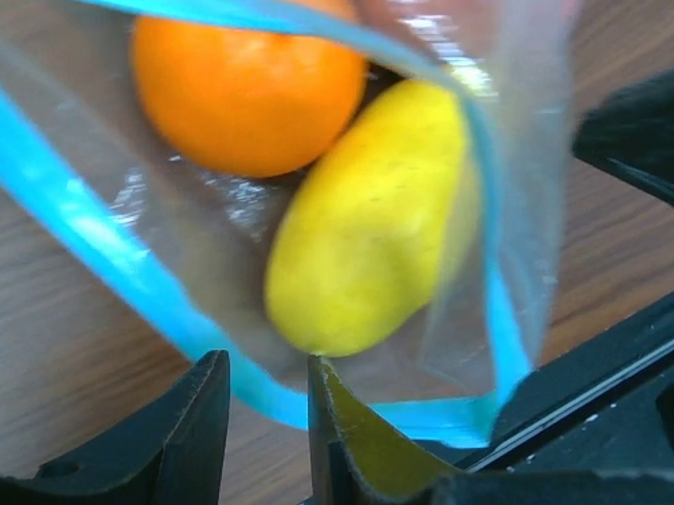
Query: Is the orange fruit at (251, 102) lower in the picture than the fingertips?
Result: No
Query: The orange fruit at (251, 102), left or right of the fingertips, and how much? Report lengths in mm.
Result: Left by 5 millimeters
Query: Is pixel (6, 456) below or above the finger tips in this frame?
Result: Below
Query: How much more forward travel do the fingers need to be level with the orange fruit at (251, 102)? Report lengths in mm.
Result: Around 62 millimeters
